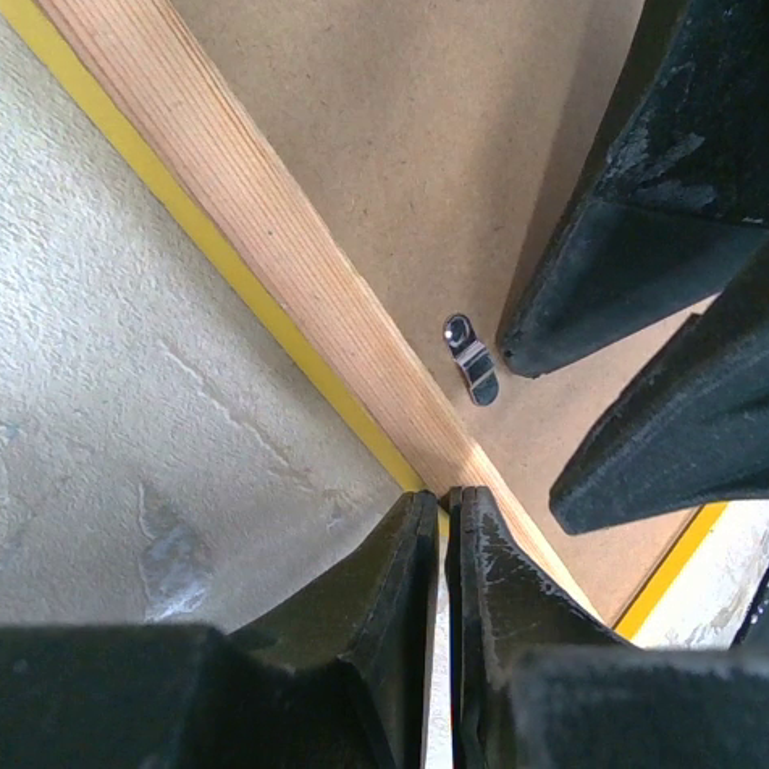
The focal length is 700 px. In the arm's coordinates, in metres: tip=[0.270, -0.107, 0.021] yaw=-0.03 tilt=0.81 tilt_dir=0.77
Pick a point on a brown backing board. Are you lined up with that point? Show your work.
Brown backing board: at (424, 97)
Going straight down, the gripper lands at: (409, 480)
Gap right in the image ≈ 0.000 m
Gap up in the image ≈ 0.081 m
Image right, in the arm's axes = (cos(yaw), sin(yaw)) = (cos(-0.03), sin(-0.03)) = (1.000, -0.030)
Image up, in the arm's axes = (-sin(yaw), cos(yaw)) = (0.030, 1.000)
Move = gap right · image right + gap up · image up = 0.000 · (1.000, -0.030) + 0.081 · (0.030, 1.000) = (0.002, 0.081) m
Target = tip + move = (0.270, -0.107) + (0.002, 0.081) = (0.272, -0.026) m
Distance to move = √(0.002² + 0.081²) = 0.081 m
Lined up (within 0.02 m)? 0.081 ≥ 0.02, so no
